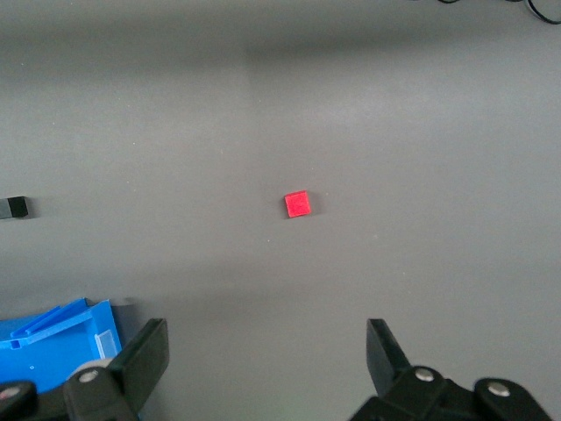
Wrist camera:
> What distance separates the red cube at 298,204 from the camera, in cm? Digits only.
58.2
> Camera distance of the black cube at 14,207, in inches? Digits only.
23.3
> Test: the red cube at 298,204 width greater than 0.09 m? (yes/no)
No.
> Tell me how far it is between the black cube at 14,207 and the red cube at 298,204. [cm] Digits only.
49.9
